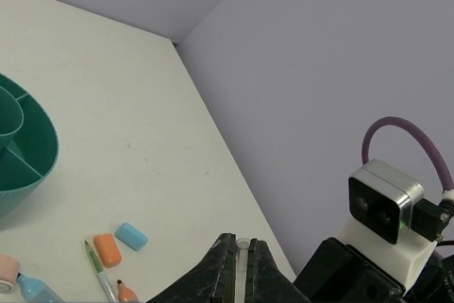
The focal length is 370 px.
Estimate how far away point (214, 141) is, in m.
0.83
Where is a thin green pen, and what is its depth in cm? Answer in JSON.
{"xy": [97, 265], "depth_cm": 45.8}
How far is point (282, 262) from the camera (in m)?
0.81
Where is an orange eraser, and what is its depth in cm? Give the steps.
Position in the image: (105, 244)
Endpoints: (101, 234), (114, 266)
Apparent span = sqrt((114 - 101)^2 + (266 - 234)^2) = 35 px
Physical span ≈ 4.4 cm
Depth = focal length * physical span / apparent span = 370 * 4.4 / 35 = 46.5 cm
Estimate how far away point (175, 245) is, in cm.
58.2
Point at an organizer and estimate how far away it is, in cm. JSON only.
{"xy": [5, 157], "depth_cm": 35.0}
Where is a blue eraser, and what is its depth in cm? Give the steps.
Position in the image: (126, 232)
Endpoints: (118, 227), (143, 245)
Apparent span = sqrt((143 - 118)^2 + (245 - 227)^2) = 31 px
Physical span ≈ 4.2 cm
Depth = focal length * physical span / apparent span = 370 * 4.2 / 31 = 50.1 cm
